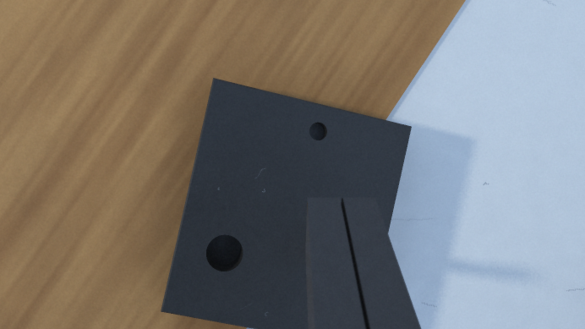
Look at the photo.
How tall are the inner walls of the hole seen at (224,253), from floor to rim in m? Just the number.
0.012
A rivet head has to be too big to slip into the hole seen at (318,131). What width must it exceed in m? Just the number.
0.006
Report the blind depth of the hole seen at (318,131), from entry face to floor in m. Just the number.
0.004
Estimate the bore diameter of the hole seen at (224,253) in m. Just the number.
0.011
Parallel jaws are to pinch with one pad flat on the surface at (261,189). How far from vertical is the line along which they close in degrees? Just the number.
0
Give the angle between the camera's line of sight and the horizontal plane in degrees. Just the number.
80
